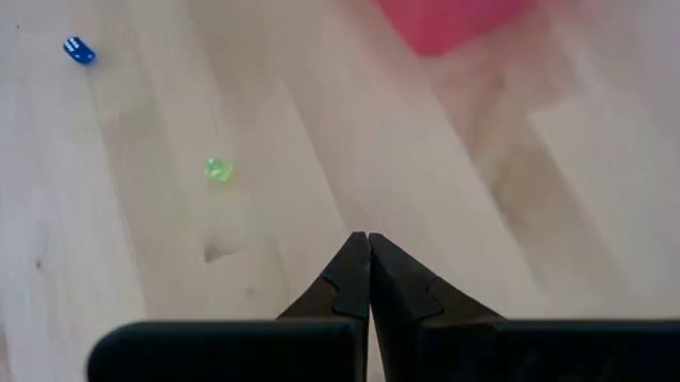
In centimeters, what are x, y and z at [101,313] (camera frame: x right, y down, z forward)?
(-15.0, 7.8, 21.8)

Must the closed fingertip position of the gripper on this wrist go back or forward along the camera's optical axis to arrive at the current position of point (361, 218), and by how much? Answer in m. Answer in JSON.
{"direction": "forward", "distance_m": 0.107}

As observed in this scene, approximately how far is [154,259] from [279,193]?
0.092 m

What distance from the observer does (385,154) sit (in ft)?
0.736

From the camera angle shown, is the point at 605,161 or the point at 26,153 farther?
the point at 26,153

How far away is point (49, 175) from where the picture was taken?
247 millimetres

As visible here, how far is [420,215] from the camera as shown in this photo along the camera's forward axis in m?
0.213

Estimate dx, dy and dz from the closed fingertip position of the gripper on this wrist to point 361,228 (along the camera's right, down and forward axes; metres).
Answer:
(0.004, 0.005, 0.105)

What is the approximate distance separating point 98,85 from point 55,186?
8.2cm

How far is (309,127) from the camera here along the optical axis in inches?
9.22

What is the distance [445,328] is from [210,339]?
0.033 meters

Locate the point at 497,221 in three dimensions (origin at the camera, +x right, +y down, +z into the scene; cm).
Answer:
(9.6, 1.9, 20.7)

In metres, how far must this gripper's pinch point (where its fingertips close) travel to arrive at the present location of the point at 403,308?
0.043

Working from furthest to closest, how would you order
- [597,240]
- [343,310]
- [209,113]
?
[209,113], [597,240], [343,310]

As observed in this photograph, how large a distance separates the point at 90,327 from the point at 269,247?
12.4 cm

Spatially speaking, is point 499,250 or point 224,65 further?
point 224,65

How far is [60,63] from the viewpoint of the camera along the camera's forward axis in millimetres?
271

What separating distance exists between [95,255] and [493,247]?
255 millimetres

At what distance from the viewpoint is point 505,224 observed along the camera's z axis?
0.207m

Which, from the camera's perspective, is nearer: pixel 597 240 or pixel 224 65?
pixel 597 240

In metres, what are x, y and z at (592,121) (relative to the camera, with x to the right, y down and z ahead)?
(0.161, -0.044, 0.216)

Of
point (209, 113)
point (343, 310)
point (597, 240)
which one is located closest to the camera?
point (343, 310)

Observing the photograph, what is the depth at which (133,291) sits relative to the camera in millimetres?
219

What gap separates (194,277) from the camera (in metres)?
0.217

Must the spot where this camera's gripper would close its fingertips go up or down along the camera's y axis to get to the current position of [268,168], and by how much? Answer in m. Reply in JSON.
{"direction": "up", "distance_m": 0.033}

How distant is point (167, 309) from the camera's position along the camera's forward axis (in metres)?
0.214

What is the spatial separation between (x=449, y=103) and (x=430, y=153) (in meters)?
0.038
